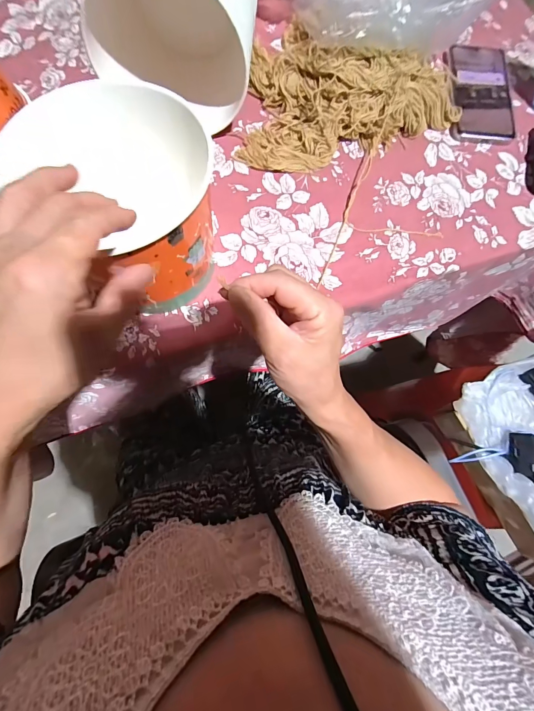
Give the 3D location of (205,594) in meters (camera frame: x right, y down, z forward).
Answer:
(-0.034, 0.130, 0.181)

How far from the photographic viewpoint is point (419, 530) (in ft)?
0.927

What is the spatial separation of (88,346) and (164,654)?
156mm

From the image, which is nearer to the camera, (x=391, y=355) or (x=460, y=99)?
(x=460, y=99)

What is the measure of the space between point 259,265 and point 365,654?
335 millimetres

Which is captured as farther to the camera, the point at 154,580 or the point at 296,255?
the point at 296,255

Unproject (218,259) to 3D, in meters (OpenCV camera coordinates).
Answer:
(-0.056, -0.110, 0.379)

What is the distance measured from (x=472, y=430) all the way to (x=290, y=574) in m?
0.451

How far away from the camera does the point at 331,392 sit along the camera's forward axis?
0.825 feet

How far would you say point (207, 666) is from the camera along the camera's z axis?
0.493ft

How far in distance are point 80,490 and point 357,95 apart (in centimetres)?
121.3

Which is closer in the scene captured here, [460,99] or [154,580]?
[154,580]

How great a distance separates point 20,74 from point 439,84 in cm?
56.3

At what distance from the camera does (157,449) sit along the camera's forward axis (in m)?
0.546

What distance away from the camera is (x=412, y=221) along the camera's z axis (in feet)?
1.308

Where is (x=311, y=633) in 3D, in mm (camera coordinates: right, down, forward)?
(22, 140, 168)

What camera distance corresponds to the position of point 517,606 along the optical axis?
0.207m

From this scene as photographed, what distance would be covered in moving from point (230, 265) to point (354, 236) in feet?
0.489

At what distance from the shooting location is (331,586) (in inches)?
7.53

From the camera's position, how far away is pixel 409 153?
1.416ft

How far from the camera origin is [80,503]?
1061mm

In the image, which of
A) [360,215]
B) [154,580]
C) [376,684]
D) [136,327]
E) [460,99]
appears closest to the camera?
[376,684]

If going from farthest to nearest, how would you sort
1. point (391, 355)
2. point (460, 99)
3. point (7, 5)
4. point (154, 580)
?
point (391, 355) → point (7, 5) → point (460, 99) → point (154, 580)
